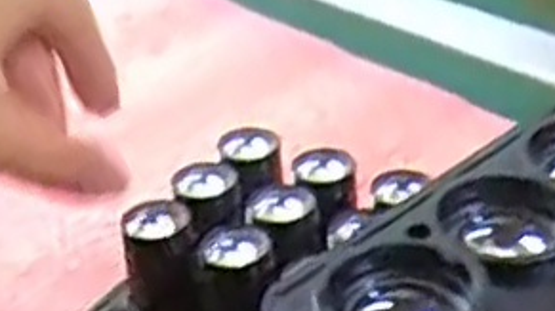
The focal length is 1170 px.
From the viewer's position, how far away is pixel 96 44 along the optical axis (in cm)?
37.9

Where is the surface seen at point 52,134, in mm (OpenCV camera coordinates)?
(-63, -6, 339)

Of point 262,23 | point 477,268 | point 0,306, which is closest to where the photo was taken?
point 477,268

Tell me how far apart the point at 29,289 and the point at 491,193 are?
0.246 meters

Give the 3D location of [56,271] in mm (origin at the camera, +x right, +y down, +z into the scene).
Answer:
(-77, 41, 422)

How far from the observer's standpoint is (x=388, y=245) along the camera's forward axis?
19.4cm

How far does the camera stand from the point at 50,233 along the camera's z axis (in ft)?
1.451

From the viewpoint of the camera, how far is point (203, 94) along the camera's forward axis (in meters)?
0.530

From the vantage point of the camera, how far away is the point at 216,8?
0.586 m

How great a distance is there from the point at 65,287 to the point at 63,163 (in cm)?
7.9

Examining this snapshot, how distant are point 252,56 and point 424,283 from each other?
14.60 inches

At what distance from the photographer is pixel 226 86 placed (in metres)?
0.532

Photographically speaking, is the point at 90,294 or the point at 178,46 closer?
the point at 90,294

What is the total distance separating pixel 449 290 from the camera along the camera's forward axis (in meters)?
0.186

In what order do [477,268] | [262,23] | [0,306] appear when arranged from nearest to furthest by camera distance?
[477,268], [0,306], [262,23]

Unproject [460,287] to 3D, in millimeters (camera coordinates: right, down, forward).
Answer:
(29, 21, 186)

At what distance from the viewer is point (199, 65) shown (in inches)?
21.99

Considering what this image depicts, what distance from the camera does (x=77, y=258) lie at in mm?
426

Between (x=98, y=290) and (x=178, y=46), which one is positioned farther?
(x=178, y=46)

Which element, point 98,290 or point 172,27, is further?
point 172,27

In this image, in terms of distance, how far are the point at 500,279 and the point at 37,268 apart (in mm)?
269

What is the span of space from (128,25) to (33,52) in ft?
0.755
